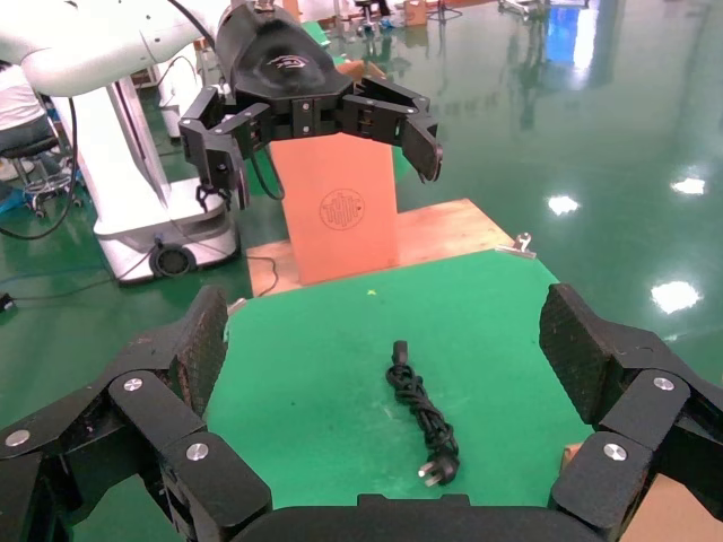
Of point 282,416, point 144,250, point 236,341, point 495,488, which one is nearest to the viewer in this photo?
point 495,488

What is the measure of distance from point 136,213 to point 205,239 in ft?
0.886

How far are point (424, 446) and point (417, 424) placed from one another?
0.034 metres

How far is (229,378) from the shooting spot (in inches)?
27.66

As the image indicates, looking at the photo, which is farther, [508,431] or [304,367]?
[304,367]

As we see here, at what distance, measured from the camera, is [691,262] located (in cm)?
168.3

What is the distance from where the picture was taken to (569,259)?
1.738m

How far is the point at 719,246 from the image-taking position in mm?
1744

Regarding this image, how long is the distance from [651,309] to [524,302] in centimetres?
97.0

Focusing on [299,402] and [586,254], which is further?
[586,254]

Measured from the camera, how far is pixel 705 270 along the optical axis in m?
1.643

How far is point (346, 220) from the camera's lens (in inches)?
59.85

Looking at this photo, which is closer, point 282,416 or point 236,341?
point 282,416

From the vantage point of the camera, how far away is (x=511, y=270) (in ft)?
2.788

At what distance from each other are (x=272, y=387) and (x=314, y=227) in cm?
87.9

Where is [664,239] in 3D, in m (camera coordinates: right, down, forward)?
(1.101, -0.113, 1.794)

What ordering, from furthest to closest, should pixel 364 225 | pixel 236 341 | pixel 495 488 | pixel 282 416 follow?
1. pixel 364 225
2. pixel 236 341
3. pixel 282 416
4. pixel 495 488

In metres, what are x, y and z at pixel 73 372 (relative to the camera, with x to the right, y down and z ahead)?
(-0.985, 0.346, 1.660)

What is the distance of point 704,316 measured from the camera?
1471 mm

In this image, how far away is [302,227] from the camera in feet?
4.940

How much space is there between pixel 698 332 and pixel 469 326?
105.6 cm

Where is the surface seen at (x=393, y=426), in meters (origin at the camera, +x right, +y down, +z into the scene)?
(0.040, 0.197, 0.623)

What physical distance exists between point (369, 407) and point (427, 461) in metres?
0.107
